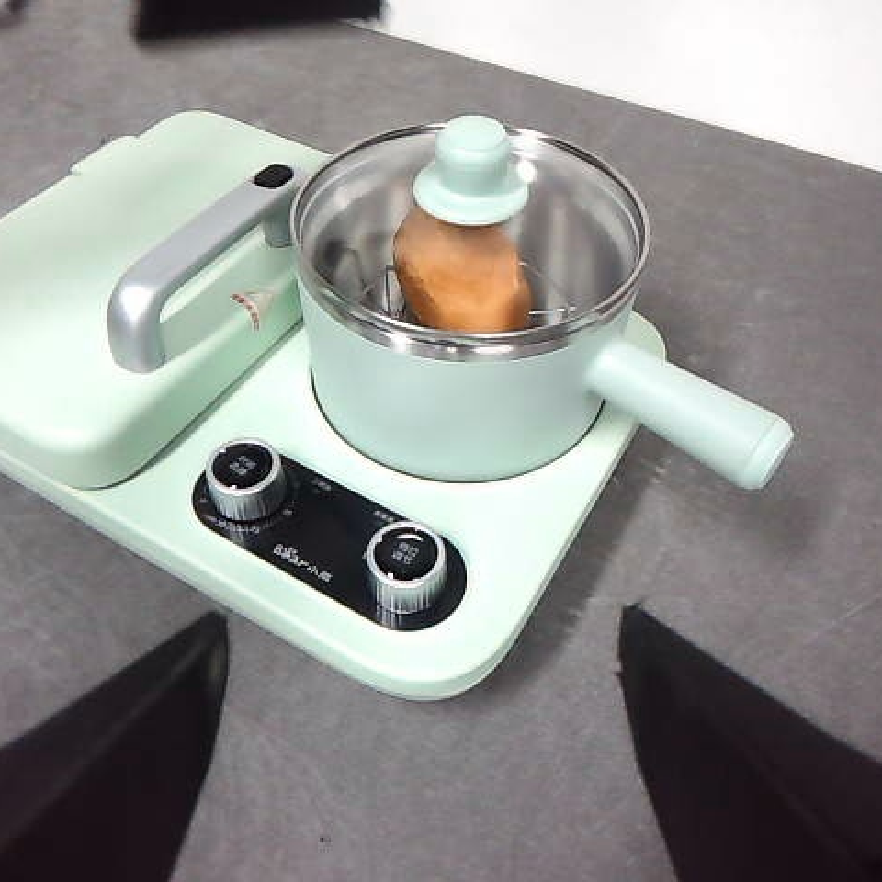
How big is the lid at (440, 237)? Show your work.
Actual size ≈ 15.4 cm
Opposite edges: (294, 237), (649, 237)
Size in the image = 649 - 294 = 355 px
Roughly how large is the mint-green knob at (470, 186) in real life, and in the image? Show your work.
Actual size ≈ 4.2 cm
Opposite edges: (470, 116), (470, 225)
Size in the image = 225 - 116 = 109 px
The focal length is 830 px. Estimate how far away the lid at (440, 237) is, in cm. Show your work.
Distance = focal length * actual size / size in the image = 830 * 15.4 / 355 = 36.0 cm
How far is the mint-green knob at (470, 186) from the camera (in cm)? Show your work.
Distance = focal length * actual size / size in the image = 830 * 4.2 / 109 = 32.0 cm
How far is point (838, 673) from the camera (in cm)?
38.5
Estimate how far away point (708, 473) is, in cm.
46.0
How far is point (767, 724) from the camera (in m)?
0.09
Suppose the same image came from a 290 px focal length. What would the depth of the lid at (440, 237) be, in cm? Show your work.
Distance = focal length * actual size / size in the image = 290 * 15.4 / 355 = 12.6 cm
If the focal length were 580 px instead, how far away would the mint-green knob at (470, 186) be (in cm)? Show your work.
Distance = focal length * actual size / size in the image = 580 * 4.2 / 109 = 22.3 cm
